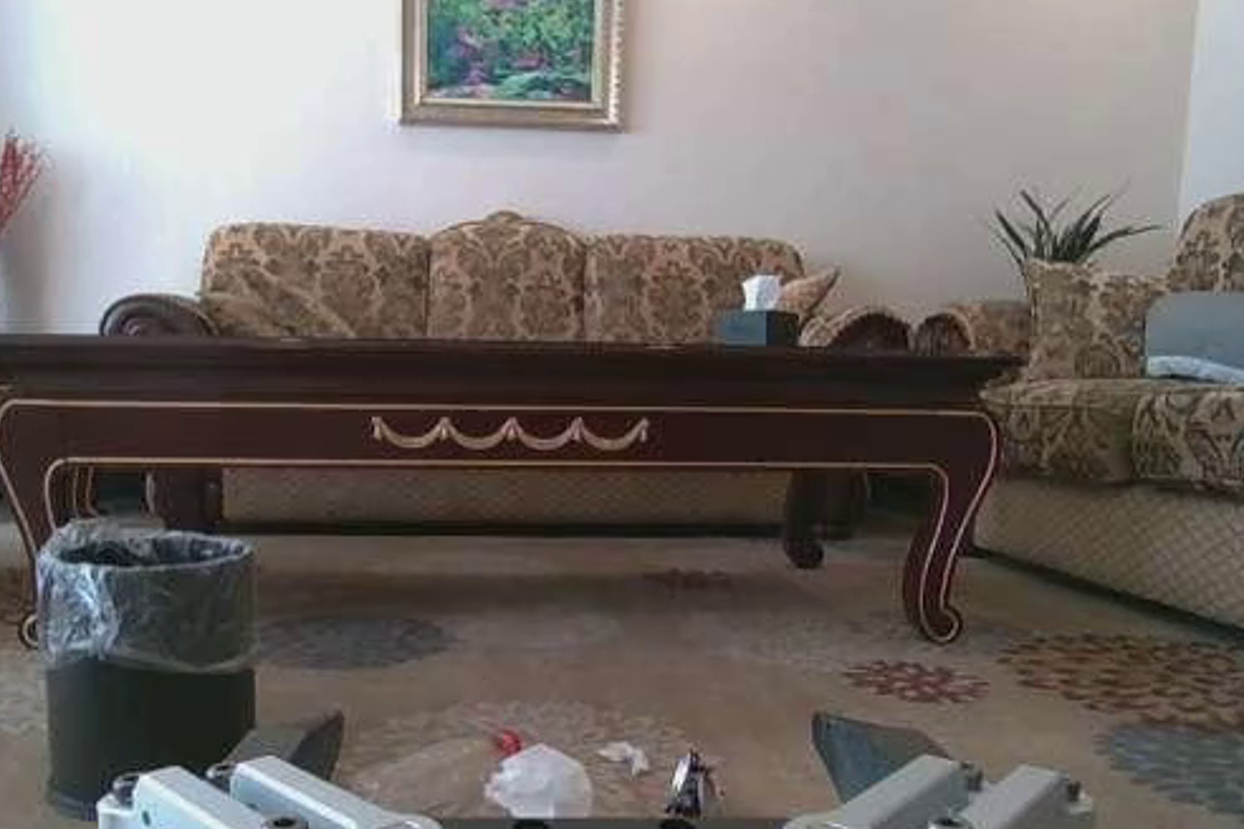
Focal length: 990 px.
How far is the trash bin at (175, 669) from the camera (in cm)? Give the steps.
Physical span ≈ 20.3 cm
Opposite edges: (46, 669), (254, 669)
Span in pixels = 254 − 46 = 208 px
Depth = focal length × physical span ÷ span in pixels = 990 × 20.3 ÷ 208 = 96.6 cm
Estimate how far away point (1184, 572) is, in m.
1.80
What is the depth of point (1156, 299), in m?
2.35
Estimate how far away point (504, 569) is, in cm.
233.1
